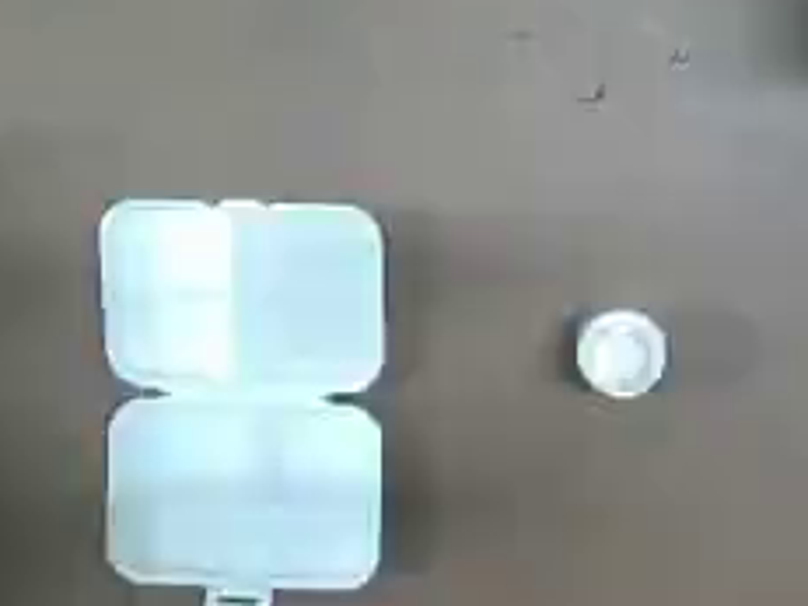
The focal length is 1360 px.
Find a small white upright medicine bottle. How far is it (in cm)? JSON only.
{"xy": [624, 355], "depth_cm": 50.7}
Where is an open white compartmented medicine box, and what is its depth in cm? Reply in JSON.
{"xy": [246, 394], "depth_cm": 54.1}
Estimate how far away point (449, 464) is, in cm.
55.9
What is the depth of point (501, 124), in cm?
53.3
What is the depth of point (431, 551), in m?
0.57
